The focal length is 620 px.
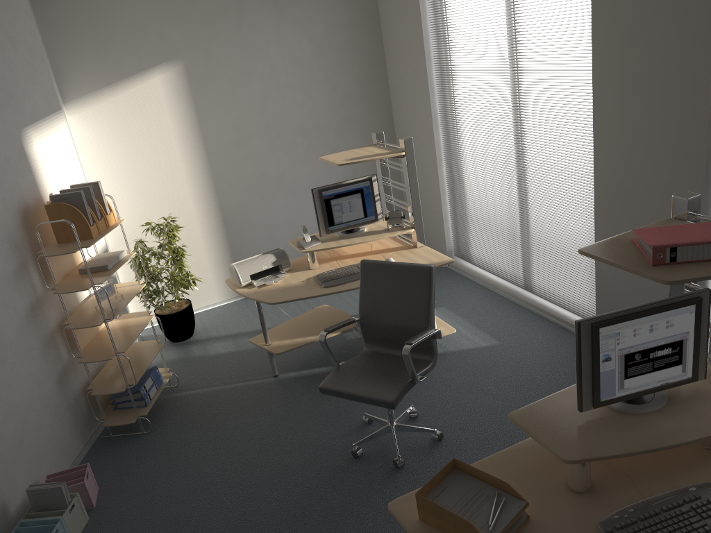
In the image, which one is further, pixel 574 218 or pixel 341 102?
pixel 341 102

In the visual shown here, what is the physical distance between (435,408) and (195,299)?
2.99 metres

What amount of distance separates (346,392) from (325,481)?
57 cm

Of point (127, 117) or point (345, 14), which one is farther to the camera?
point (345, 14)

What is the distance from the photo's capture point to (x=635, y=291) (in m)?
3.93

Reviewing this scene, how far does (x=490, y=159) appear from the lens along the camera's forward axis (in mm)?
5105

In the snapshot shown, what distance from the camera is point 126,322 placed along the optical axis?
4.50 meters

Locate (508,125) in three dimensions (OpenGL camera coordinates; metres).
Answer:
(1.18, 1.09, -4.77)

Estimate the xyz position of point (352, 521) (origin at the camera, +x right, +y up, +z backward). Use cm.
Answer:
(-2, -133, -320)

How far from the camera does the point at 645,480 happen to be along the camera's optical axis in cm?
218

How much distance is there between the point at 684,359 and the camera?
2265 mm

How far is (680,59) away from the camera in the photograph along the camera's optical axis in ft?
10.4

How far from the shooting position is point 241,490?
11.7 ft

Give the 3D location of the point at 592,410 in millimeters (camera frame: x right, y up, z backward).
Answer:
(899, -547, -2336)

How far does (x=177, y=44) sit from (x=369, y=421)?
11.9 feet

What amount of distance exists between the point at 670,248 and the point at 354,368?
6.47 feet

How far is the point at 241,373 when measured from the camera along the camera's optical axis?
4824mm

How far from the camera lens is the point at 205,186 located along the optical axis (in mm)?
5779

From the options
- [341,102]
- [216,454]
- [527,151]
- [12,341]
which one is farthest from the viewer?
[341,102]

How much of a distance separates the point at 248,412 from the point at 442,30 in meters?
3.59

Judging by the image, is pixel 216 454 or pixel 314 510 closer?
pixel 314 510

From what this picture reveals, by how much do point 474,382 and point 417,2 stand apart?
10.7 feet

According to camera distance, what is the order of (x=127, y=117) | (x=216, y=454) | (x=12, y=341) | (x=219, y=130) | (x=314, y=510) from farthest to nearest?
(x=219, y=130), (x=127, y=117), (x=216, y=454), (x=12, y=341), (x=314, y=510)
